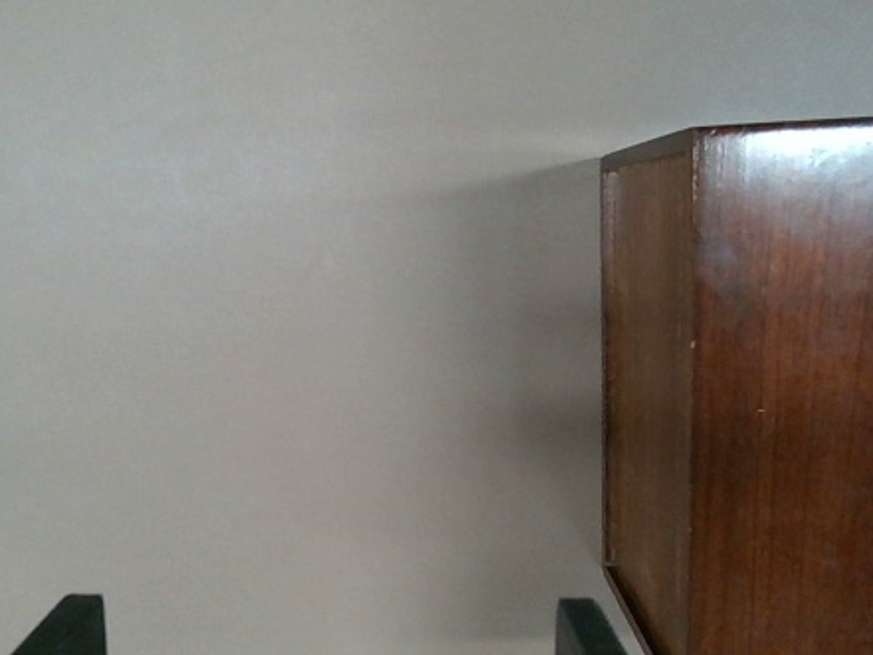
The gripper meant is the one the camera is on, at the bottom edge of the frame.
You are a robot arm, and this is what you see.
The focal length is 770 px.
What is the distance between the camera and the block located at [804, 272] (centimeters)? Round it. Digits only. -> 40
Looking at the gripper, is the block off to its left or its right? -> right
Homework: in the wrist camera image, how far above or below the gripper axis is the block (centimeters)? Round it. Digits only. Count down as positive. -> -8
